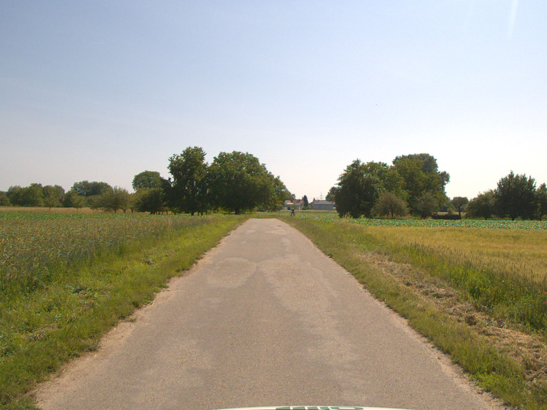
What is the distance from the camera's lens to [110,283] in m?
9.76

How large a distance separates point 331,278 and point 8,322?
20.4ft

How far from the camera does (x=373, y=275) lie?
10921 mm

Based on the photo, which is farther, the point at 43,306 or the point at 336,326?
the point at 43,306

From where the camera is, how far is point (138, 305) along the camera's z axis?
26.5 ft

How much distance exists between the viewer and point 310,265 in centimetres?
1343

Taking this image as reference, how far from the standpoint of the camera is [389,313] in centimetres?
777

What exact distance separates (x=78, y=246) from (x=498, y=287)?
809cm

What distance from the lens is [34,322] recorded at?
6.53 meters

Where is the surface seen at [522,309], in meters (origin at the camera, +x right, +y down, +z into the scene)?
(3.29, 1.32, 7.23)

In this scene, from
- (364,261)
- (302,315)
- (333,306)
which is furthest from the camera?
(364,261)

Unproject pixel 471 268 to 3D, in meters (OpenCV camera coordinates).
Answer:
(3.68, 1.13, 10.16)

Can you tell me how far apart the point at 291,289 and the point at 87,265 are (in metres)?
4.37

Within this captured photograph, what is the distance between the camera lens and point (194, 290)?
31.8 feet

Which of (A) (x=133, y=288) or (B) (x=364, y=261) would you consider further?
(B) (x=364, y=261)

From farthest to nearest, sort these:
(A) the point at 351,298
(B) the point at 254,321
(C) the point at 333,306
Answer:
(A) the point at 351,298 → (C) the point at 333,306 → (B) the point at 254,321

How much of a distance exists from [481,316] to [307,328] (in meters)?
2.27

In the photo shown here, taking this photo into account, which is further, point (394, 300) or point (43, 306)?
point (394, 300)

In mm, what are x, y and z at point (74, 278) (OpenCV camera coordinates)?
(-3501, 1235, 9832)

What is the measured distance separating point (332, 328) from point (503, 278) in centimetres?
355

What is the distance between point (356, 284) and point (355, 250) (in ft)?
17.5

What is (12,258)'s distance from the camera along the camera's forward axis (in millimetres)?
8315

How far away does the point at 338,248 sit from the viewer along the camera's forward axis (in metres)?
16.8
